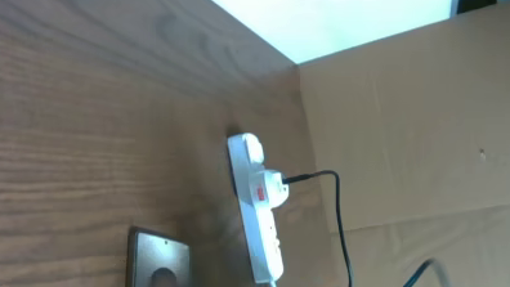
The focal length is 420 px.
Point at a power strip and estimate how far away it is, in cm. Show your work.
Position in the image: (262, 187)
Edge pixels: (250, 134), (279, 276)
Size in the image = √((279 − 250)² + (276 − 134)²) = 145 px
True size ≈ 20.1 cm
Depth = focal length × true size ÷ size in the image = 420 × 20.1 ÷ 145 = 58.2 cm
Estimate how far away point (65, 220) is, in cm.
29.9
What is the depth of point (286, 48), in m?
0.868
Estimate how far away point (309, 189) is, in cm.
89.2
